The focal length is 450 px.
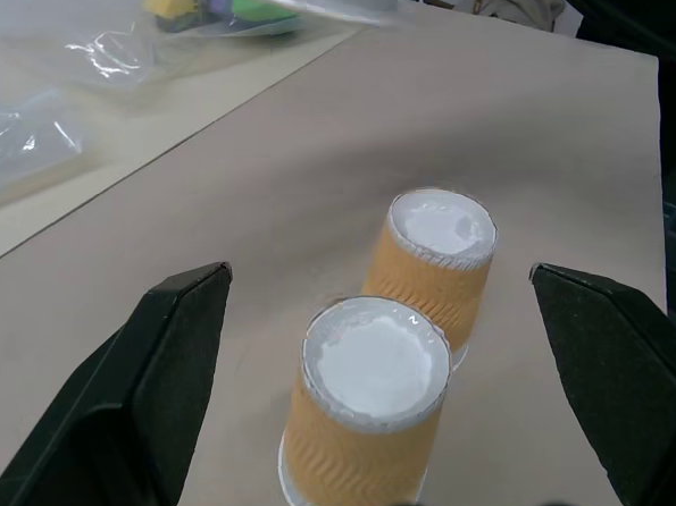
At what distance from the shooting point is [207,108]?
42.6 cm

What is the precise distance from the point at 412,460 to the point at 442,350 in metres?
0.04

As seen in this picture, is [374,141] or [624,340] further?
[374,141]

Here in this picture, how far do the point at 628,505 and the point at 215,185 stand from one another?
322 mm

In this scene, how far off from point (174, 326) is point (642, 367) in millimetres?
72

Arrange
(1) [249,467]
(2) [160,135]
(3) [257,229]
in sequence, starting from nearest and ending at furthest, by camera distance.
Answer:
(1) [249,467], (3) [257,229], (2) [160,135]

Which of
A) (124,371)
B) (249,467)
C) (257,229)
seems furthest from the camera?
(257,229)

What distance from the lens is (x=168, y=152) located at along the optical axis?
0.37m

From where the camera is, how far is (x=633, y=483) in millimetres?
69

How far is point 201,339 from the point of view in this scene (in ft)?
0.27

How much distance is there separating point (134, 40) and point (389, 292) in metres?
0.34

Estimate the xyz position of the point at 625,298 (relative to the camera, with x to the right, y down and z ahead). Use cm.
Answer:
(4.9, 0.8, 7.5)

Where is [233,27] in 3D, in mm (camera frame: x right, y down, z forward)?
(-126, -274, 537)

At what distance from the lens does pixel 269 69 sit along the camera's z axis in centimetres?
49.5

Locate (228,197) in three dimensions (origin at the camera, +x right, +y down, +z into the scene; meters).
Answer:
(-0.081, -0.041, 0.336)

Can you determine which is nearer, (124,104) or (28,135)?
(28,135)

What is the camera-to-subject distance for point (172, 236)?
0.993ft

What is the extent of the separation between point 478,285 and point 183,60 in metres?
0.43

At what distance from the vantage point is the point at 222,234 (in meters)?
0.31

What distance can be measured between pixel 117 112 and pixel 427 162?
284 mm

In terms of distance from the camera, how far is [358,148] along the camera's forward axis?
395 millimetres

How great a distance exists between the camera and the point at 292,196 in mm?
340

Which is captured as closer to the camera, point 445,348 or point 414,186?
point 445,348
